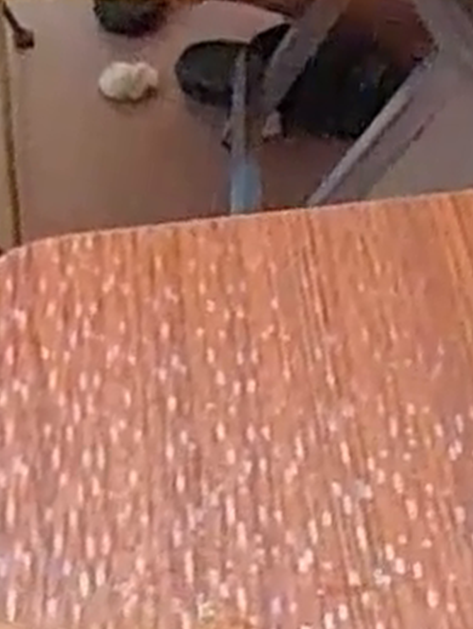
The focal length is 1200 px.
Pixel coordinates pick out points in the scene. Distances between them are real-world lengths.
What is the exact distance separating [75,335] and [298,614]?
0.368ft

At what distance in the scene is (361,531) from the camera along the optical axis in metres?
0.320

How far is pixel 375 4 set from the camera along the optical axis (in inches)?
43.16

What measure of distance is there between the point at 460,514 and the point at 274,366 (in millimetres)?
71

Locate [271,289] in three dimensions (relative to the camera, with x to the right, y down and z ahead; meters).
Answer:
(0.011, -0.008, 0.372)

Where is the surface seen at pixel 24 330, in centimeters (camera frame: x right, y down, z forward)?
(-6.4, 0.5, 36.8)

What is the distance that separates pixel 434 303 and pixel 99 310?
0.102m

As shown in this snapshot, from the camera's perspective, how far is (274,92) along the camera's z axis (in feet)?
3.909

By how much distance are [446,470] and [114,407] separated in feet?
0.316

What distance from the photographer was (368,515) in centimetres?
32.3

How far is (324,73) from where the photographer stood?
45.74 inches

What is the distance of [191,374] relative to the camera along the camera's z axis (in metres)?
0.353

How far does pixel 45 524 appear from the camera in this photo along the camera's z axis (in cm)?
32.6

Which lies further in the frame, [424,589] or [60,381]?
[60,381]

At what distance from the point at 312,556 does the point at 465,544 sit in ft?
0.134

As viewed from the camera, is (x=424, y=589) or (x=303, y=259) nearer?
(x=424, y=589)

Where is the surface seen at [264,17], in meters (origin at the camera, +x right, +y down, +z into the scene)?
(0.027, -0.282, 1.158)

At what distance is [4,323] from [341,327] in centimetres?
10.2

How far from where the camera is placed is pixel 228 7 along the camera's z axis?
1157 mm

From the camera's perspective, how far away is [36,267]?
0.382 metres
